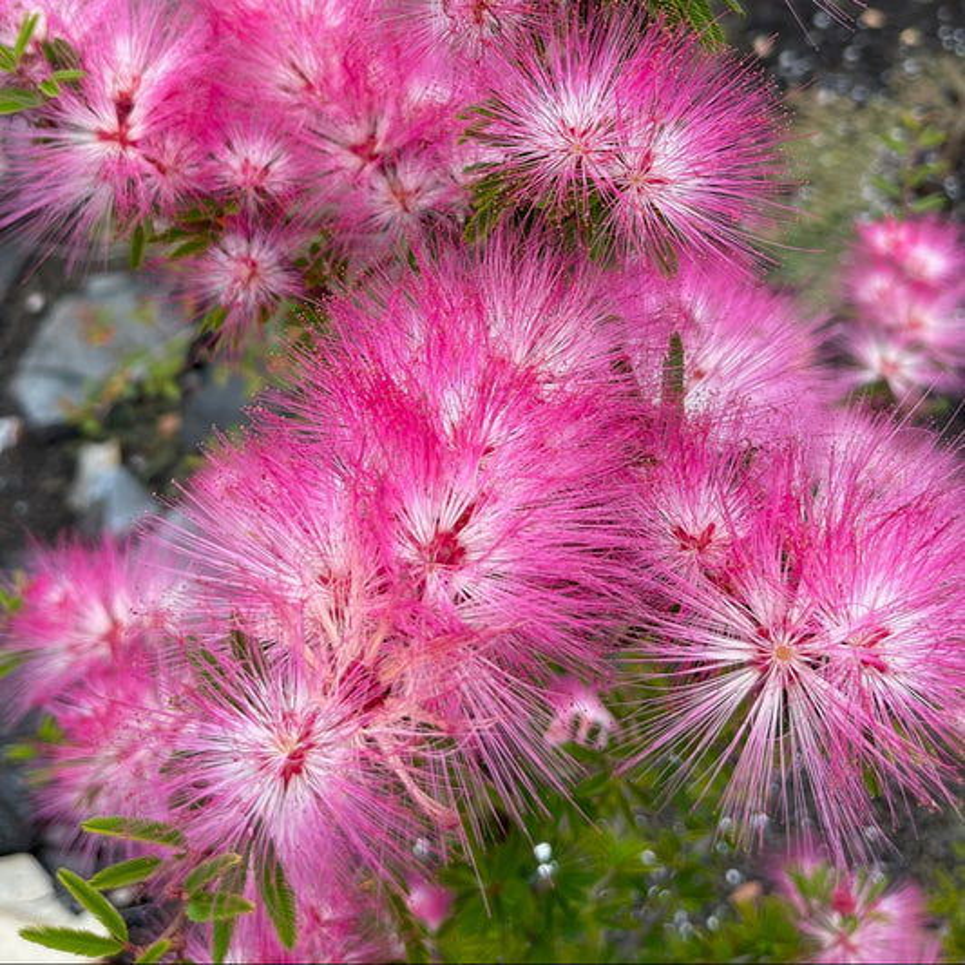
Taking its longest dimension, the green leaf seen at [73, 940] measures about 2.0cm.
The feathery pink bloom seen at [634, 134] has a width of 6.2cm.
In real life, the pink powderpuff flower seen at [486, 337] is about 5.9cm long.
The feathery pink bloom seen at [634, 134] lies at a distance from the pink powderpuff flower seen at [486, 337] of about 5.5cm.
